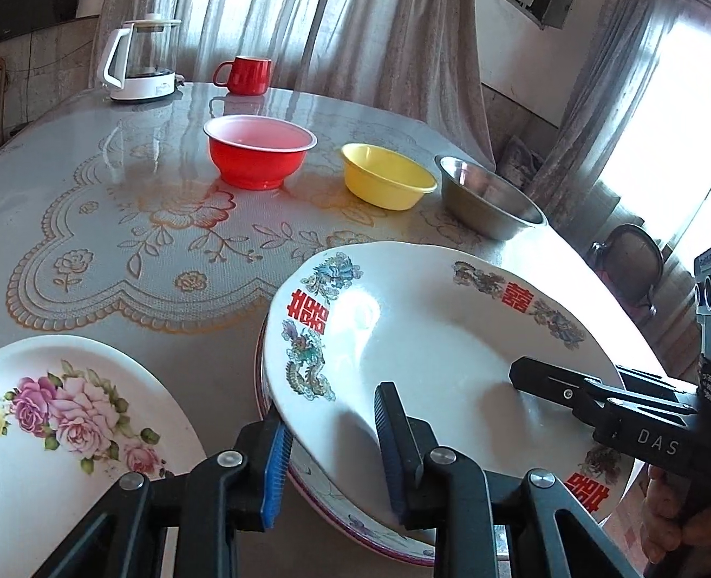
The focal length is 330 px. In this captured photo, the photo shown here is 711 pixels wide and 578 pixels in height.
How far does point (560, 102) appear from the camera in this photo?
2057mm

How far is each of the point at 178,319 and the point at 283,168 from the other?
0.18m

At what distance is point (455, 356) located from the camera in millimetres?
190

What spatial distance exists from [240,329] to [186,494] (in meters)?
0.14

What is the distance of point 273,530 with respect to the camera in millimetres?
114

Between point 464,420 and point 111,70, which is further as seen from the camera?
point 111,70

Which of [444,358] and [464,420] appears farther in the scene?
[444,358]

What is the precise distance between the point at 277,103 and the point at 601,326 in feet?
2.27

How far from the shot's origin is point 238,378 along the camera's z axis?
0.16m

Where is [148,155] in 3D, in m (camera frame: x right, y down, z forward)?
(-0.234, -0.158, 0.307)

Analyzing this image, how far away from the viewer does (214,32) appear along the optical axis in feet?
3.96

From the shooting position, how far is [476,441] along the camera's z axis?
15.2cm

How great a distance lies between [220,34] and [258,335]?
180.2 cm

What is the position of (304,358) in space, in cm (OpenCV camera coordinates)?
(-2.1, 2.8, 13.2)

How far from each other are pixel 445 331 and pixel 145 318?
0.602 feet

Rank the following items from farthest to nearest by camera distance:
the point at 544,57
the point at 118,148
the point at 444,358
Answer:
the point at 544,57
the point at 118,148
the point at 444,358

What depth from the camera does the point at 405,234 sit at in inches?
13.17

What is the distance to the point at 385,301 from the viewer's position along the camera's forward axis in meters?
0.20

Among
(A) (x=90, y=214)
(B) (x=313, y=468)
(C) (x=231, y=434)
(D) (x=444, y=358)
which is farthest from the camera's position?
(A) (x=90, y=214)

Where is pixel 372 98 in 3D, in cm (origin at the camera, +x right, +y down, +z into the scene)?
(11.2, -107.8, 166.1)

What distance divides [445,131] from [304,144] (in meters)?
1.76

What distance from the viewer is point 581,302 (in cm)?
38.8
